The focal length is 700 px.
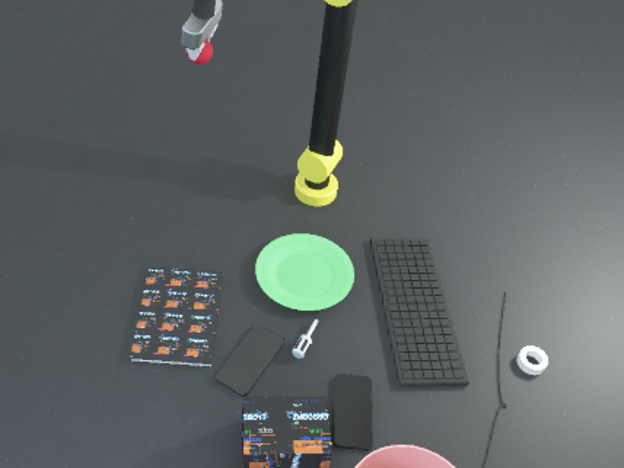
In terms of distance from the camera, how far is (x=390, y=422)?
125.6 centimetres

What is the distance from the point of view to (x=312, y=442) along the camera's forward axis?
44.29 inches

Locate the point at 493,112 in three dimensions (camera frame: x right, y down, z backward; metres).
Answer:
(0.478, -0.320, -1.896)

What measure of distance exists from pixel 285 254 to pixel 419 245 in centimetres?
29.0

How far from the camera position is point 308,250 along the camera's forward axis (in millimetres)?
1499

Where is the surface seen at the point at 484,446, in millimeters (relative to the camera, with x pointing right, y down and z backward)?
(300, 370, -1243)

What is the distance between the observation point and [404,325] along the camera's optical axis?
137.9 centimetres

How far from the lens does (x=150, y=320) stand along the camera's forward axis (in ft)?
4.38

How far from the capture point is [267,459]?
111.8 centimetres

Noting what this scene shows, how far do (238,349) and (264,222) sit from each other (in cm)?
33.9

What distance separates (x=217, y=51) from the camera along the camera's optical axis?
1.97 metres

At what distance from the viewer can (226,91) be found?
185.5cm

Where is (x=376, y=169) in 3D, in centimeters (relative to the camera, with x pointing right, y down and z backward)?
(15.5, -15.4, -170.2)

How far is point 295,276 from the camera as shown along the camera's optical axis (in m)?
1.45
